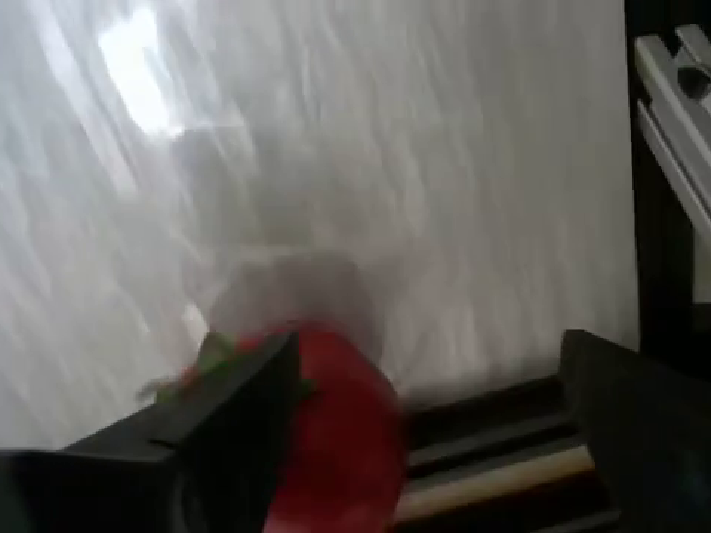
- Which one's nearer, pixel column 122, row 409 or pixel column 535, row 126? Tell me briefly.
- Pixel column 535, row 126 is closer.
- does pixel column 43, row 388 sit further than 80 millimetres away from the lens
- yes
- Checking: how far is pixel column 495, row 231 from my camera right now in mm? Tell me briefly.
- Depth: 163 millimetres.
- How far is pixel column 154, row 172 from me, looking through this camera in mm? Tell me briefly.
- Estimated at 146 millimetres.
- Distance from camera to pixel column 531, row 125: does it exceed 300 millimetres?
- no
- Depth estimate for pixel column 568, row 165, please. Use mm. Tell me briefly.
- Depth: 156 millimetres.
